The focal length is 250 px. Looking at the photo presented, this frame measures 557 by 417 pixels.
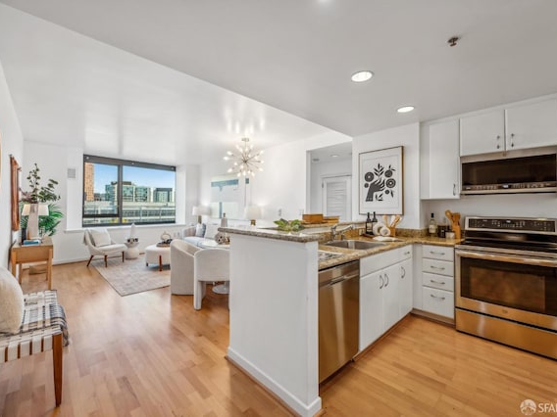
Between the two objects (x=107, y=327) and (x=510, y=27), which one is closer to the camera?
(x=510, y=27)

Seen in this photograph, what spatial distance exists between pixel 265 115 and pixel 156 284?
328 cm

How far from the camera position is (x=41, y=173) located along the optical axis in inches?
213

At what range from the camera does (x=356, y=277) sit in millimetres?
2063

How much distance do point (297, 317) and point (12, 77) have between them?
380 centimetres

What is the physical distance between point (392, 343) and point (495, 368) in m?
0.76

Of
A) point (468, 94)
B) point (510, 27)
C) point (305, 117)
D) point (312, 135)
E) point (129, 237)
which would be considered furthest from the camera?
point (129, 237)

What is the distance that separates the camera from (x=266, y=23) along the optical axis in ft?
5.12

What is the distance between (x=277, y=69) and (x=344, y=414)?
252 centimetres

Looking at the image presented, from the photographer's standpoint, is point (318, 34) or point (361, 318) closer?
point (318, 34)

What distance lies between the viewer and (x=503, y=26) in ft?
5.29

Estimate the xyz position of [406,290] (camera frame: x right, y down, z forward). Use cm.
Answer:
(145, 93, 290)

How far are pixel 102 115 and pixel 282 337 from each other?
4101 mm

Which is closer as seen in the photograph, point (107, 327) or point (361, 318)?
point (361, 318)

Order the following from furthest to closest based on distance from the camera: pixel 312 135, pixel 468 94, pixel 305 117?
pixel 312 135
pixel 305 117
pixel 468 94

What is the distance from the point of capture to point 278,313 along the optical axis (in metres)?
1.75

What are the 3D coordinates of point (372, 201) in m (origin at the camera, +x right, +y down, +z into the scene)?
(1.36, -0.11, 3.70)

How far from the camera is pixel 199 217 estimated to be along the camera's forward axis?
8.07 meters

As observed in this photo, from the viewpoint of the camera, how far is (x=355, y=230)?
329 cm

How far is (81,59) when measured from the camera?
2299 millimetres

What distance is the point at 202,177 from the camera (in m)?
8.18

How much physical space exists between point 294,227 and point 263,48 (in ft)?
4.56

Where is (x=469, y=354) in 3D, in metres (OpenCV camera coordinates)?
(1.68, 1.30, 2.27)
